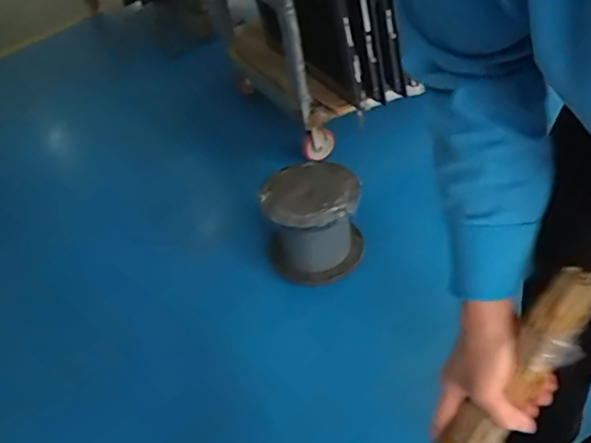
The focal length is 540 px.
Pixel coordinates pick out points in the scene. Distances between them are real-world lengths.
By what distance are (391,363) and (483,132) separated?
5.776 ft

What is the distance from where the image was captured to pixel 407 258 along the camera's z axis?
197.3 cm

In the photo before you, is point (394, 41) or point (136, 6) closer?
point (394, 41)

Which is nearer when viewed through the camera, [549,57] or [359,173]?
[549,57]

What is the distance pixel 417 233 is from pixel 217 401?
3.036ft

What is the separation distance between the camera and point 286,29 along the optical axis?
1539 mm

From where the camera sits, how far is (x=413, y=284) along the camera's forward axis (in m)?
1.998

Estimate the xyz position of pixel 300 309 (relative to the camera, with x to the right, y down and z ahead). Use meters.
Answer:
(0.019, 0.325, 2.001)

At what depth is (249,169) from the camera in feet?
6.625

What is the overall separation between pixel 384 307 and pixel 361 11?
1061 millimetres

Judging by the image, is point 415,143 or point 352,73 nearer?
point 352,73

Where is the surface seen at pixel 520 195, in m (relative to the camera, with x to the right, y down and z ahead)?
(0.182, -0.021, 0.433)

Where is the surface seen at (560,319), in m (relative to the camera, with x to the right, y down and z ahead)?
(0.204, 0.075, 0.412)

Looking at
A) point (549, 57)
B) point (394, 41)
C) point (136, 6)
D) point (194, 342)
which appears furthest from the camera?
point (136, 6)

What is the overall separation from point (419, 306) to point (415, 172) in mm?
504

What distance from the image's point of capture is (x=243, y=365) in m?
1.894

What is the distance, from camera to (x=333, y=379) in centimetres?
195.0

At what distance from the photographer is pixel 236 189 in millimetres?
1963

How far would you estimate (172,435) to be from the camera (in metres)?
1.814

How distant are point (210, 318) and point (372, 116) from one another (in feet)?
2.949

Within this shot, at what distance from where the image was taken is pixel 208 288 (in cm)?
187.9

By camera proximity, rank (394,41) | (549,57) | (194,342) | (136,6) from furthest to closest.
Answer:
(136,6)
(194,342)
(394,41)
(549,57)

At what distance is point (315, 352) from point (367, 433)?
0.336 meters
